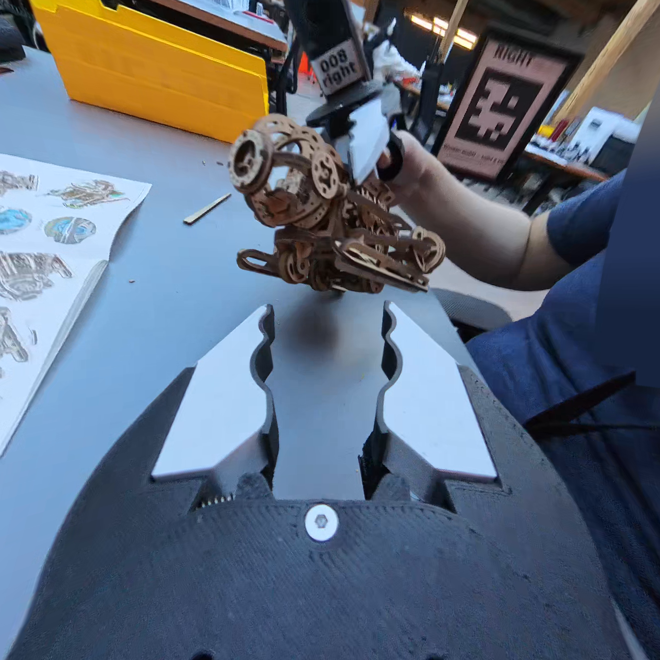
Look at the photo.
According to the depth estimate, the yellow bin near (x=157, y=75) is 39.7 cm from the camera.
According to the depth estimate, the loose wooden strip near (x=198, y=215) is 30.1 cm from the camera.
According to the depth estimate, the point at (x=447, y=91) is 414.0 cm from the camera.
